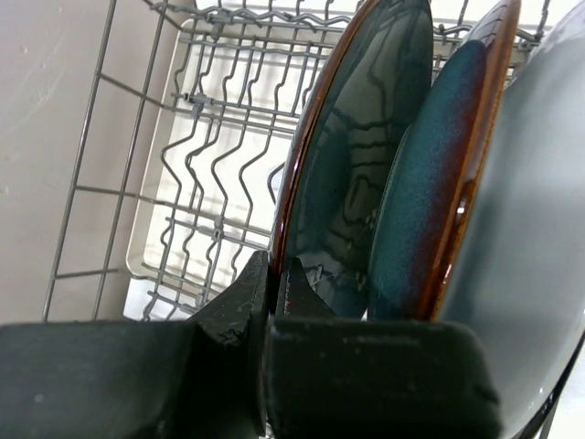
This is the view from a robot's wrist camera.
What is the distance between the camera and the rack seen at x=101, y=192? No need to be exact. 14 inches
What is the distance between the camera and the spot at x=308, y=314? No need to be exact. 3 inches
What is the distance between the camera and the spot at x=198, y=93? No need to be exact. 15 inches
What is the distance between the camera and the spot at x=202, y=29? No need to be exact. 15 inches
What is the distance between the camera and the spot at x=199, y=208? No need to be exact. 15 inches
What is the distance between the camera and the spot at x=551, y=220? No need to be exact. 4 inches
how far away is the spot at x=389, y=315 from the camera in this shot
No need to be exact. 5 inches
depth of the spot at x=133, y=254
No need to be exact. 16 inches
